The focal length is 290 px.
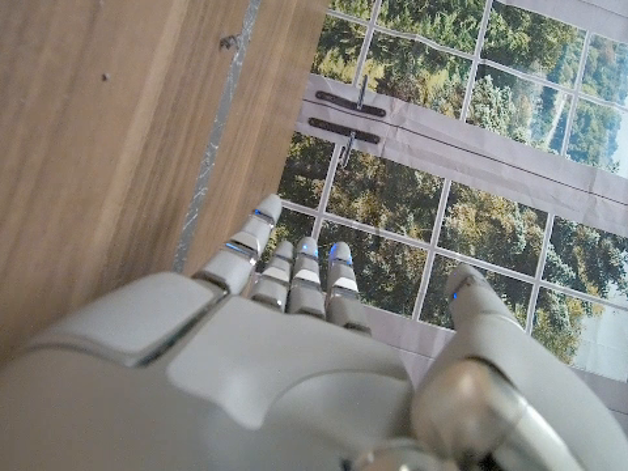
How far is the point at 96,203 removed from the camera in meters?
0.145

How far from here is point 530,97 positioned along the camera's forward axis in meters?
0.495

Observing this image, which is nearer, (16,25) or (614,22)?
(16,25)

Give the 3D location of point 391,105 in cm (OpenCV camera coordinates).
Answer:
(13.9, -21.0, 50.3)

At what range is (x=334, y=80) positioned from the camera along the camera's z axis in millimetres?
518

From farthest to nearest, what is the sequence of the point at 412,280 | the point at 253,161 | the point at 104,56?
the point at 412,280 > the point at 253,161 > the point at 104,56

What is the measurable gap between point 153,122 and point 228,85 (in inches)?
3.64

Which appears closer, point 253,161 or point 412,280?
point 253,161

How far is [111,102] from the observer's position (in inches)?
5.53

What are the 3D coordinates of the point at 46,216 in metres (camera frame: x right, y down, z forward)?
(-0.100, -0.006, 0.124)

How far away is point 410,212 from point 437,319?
17.6 cm

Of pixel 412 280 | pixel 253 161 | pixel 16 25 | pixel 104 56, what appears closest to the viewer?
pixel 16 25

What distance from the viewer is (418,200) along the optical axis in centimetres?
48.5

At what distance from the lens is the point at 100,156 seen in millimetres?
141

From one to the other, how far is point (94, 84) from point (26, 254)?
0.065 metres

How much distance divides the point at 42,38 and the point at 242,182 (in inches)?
8.66

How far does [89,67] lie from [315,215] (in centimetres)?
38.4

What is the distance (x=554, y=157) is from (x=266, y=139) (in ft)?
1.662

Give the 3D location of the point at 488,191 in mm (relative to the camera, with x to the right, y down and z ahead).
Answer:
(310, -72, 482)

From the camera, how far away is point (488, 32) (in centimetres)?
51.2

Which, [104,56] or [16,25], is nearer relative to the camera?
[16,25]

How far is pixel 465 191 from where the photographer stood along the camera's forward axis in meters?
0.483

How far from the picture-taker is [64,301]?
14.2 cm
